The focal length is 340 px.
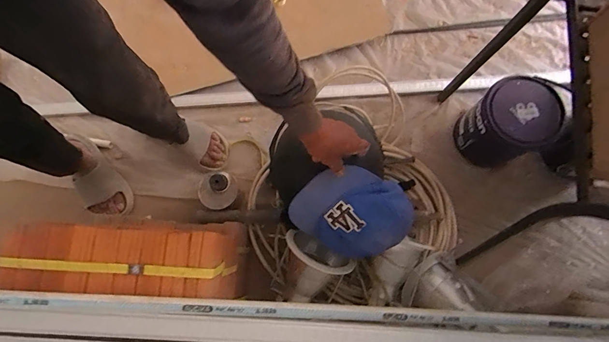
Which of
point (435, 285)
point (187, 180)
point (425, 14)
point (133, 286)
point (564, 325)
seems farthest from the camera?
point (425, 14)

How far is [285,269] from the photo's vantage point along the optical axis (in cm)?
85.0

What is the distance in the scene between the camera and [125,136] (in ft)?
3.236

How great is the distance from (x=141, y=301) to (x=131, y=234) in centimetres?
11.2

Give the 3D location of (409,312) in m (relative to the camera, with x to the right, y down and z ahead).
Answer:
(0.174, 0.233, 0.560)

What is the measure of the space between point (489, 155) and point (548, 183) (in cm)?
18.6

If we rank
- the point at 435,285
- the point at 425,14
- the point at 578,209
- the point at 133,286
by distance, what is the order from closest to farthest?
1. the point at 578,209
2. the point at 133,286
3. the point at 435,285
4. the point at 425,14

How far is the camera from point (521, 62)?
0.975 metres

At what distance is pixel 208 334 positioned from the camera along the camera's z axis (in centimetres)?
49.5

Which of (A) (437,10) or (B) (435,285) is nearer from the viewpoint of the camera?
(B) (435,285)

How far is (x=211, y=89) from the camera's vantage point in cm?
99.4

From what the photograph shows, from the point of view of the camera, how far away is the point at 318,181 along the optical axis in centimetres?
62.3

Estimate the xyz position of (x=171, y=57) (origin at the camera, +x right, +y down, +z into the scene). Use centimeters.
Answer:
(-37.8, -32.3, 96.2)

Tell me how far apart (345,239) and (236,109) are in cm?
52.6

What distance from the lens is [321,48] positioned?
1.034 meters

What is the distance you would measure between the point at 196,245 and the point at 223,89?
22.76 inches

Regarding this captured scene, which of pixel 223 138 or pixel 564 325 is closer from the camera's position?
pixel 564 325

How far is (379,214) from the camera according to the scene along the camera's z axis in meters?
0.637

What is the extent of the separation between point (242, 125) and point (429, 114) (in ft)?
1.749

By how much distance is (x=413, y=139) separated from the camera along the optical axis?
97.3 centimetres

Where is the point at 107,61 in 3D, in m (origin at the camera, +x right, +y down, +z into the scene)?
(-0.274, -0.152, 0.472)

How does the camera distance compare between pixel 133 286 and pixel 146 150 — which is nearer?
pixel 133 286

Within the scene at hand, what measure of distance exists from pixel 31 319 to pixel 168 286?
0.596 feet
